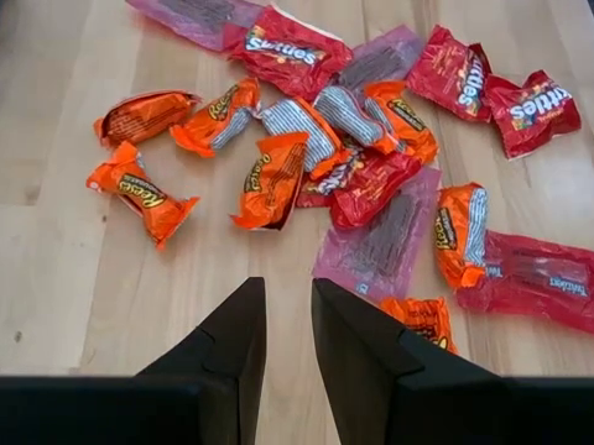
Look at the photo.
Seen from the camera, does reaching the red wrapper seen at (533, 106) from its right put the hand between the orange packet seen at (119, 178) and the red wrapper?

No

If the image's left-right axis were kept as is, which side of the orange packet seen at (119, 178) would the red wrapper be on: left or right?

Right

